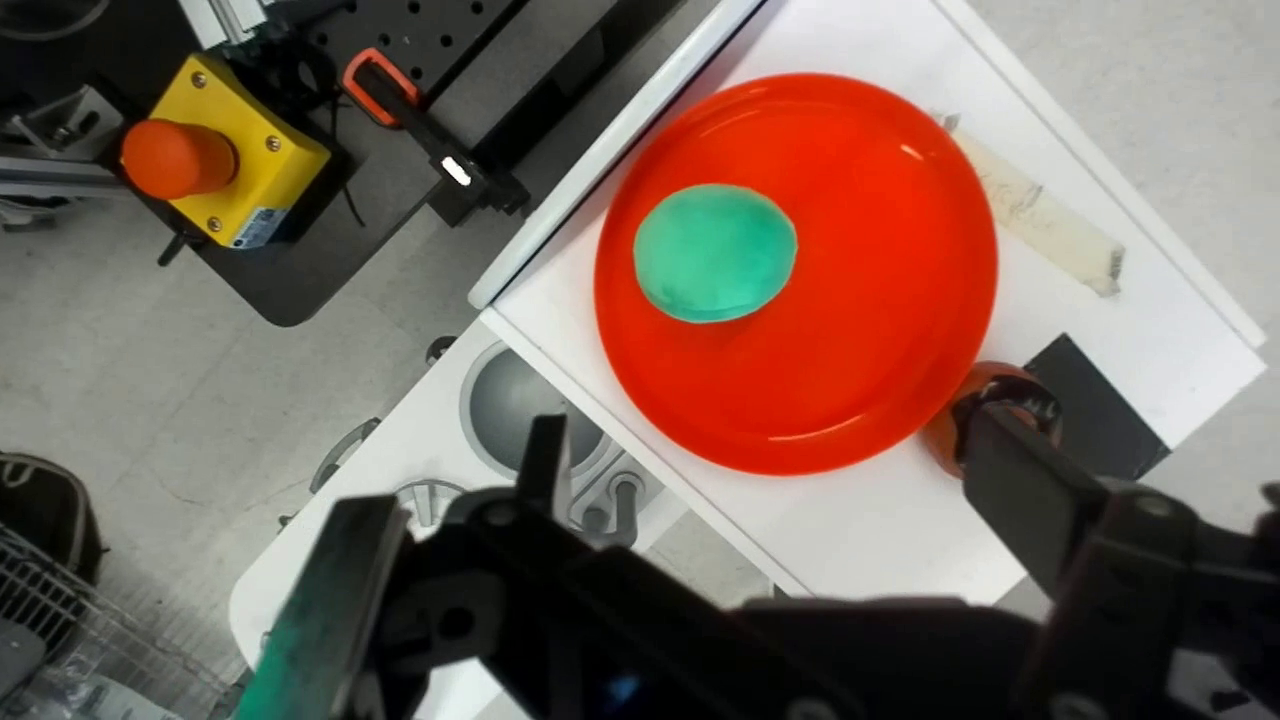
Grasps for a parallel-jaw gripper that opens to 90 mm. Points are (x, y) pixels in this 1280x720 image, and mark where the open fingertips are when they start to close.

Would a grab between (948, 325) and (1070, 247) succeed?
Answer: No

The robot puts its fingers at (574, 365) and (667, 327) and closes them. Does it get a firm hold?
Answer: No

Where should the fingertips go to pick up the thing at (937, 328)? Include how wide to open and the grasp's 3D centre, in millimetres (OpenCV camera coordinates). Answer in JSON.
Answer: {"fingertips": [[884, 197], [950, 113]], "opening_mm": 45, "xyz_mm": [126, -92, 331]}

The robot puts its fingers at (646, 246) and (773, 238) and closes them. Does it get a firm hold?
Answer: No

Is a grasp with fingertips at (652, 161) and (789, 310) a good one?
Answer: Yes

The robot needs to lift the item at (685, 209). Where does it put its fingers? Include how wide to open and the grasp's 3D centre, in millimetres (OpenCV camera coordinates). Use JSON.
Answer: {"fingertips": [[647, 327], [776, 175]], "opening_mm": 86, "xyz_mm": [32, -47, 321]}

